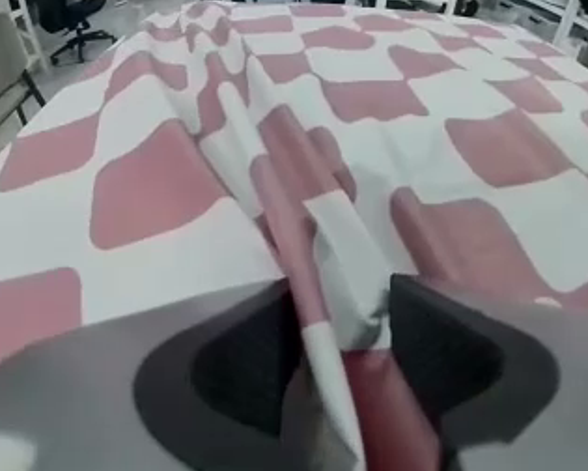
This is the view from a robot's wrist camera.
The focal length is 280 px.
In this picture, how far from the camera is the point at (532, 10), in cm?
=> 153.2
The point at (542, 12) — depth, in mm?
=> 1460
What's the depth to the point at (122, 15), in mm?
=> 2726
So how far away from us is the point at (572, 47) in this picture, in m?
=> 1.303
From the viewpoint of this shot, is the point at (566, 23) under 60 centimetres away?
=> no
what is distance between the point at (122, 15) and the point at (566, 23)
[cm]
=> 512.0
